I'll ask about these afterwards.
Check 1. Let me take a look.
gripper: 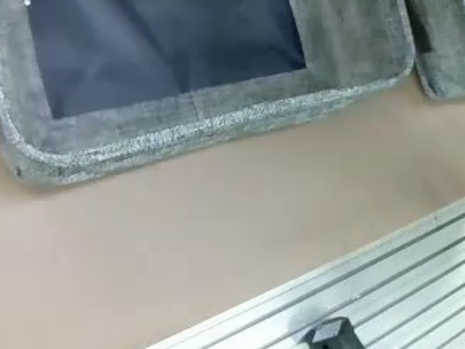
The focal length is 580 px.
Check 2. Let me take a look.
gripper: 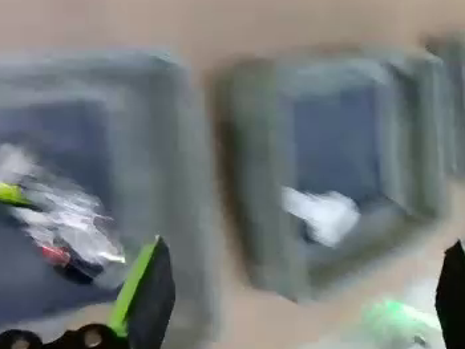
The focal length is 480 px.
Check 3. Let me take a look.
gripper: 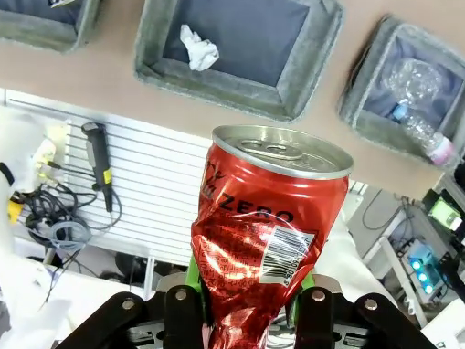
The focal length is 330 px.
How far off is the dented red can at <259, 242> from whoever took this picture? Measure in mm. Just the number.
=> 109
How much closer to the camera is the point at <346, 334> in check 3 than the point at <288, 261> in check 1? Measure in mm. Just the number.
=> 380
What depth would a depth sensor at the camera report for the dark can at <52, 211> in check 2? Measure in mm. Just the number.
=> 363
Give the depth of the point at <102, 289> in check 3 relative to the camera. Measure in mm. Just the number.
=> 854
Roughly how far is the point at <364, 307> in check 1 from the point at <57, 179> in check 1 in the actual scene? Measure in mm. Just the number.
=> 433
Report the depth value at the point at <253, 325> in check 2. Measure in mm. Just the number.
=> 544
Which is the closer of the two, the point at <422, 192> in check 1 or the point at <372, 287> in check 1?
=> point at <422, 192> in check 1
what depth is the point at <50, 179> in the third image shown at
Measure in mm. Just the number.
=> 741
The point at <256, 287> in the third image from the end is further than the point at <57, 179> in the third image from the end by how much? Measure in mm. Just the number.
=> 104
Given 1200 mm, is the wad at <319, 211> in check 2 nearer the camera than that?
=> Yes
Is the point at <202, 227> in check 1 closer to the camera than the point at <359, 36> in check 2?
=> Yes
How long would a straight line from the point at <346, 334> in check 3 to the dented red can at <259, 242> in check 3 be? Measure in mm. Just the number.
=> 47
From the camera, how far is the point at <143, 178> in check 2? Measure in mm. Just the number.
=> 418
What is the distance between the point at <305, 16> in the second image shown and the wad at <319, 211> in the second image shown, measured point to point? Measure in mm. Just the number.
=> 258
